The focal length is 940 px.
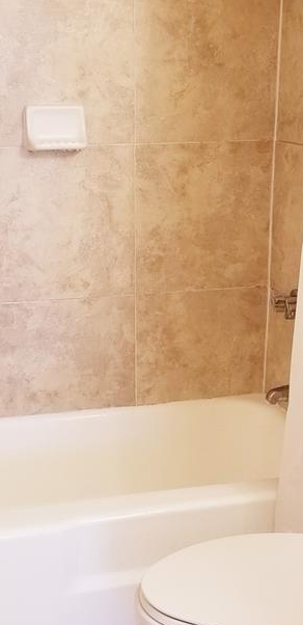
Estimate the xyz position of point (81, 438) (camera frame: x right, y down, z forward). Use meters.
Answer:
(-0.21, 0.38, 2.83)

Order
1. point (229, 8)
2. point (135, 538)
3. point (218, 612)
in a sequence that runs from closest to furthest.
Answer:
point (218, 612), point (135, 538), point (229, 8)

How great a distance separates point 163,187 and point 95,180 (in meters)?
0.21

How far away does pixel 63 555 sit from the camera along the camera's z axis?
2231 mm

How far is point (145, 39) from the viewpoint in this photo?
104 inches

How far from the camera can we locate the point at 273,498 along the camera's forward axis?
2368mm

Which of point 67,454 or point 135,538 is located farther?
point 67,454

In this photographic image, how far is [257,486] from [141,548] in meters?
0.34

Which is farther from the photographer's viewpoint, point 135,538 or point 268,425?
point 268,425

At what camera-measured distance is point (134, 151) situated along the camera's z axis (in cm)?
271

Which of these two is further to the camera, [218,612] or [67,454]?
[67,454]

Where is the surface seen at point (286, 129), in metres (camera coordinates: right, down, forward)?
(0.39, -0.53, 2.75)

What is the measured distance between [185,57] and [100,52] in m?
0.25

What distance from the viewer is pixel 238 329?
2951mm

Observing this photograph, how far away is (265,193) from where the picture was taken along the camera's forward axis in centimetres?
287

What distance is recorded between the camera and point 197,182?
2.79m

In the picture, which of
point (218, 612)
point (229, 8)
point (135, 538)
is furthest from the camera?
point (229, 8)

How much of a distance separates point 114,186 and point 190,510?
963mm

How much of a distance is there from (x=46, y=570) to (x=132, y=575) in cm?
22

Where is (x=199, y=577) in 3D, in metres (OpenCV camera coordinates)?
(0.09, 0.52, 1.84)

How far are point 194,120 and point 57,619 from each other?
4.68ft

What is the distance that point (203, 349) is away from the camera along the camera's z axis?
9.61ft

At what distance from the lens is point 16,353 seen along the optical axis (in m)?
2.76
